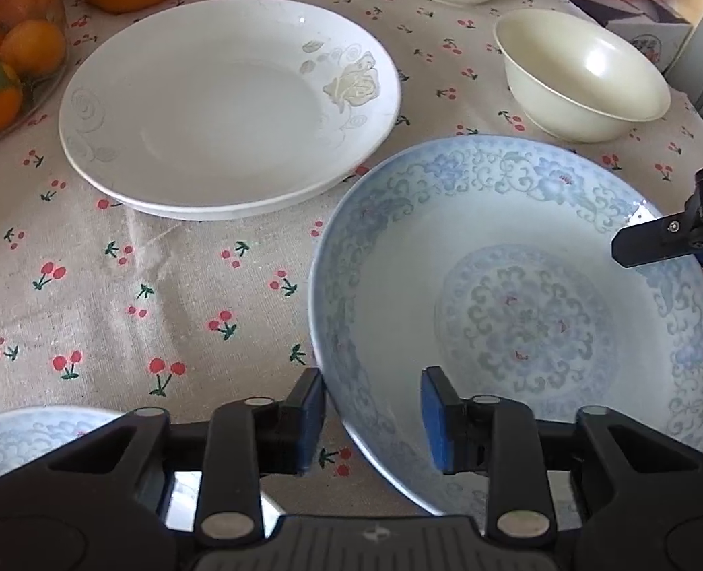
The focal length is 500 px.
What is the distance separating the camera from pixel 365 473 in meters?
0.167

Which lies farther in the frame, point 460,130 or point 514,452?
point 460,130

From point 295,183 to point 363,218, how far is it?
0.152ft

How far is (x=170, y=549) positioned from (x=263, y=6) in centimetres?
29.8

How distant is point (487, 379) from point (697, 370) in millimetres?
93

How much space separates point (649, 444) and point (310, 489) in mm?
116

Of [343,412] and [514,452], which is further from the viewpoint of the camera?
[343,412]

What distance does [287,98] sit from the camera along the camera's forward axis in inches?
10.18

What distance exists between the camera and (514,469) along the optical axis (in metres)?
0.075

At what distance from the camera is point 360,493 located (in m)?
0.163

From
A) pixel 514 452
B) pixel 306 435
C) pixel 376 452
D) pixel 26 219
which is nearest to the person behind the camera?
pixel 514 452

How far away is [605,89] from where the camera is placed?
0.284 m

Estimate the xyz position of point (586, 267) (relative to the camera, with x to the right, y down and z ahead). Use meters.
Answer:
(0.107, -0.007, 0.211)

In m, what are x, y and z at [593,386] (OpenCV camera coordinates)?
(0.097, 0.042, 0.184)

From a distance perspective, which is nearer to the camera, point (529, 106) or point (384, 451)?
point (384, 451)

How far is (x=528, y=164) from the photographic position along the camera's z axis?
0.723 ft

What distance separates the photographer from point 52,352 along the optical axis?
175 mm

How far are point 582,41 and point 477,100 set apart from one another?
0.094 m

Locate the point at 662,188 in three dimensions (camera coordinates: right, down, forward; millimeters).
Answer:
(191, -58, 261)

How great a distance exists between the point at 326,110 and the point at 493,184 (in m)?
0.097

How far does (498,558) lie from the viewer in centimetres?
5.4

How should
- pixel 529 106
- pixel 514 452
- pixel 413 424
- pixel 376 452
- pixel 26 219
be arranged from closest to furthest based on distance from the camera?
pixel 514 452 → pixel 376 452 → pixel 413 424 → pixel 26 219 → pixel 529 106

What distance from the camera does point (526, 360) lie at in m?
0.187
